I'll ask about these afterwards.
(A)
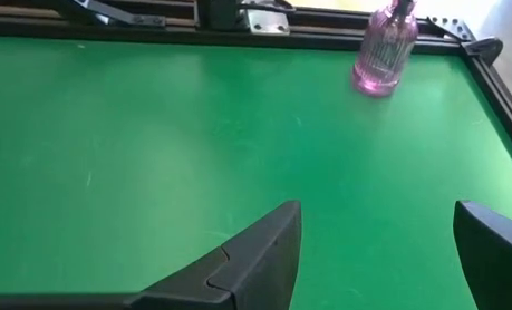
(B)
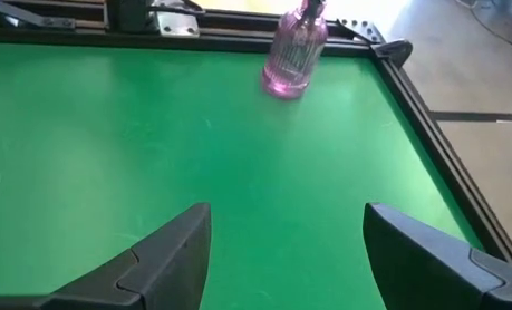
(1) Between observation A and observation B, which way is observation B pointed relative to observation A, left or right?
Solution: Right
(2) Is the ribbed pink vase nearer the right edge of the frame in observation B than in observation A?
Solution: No
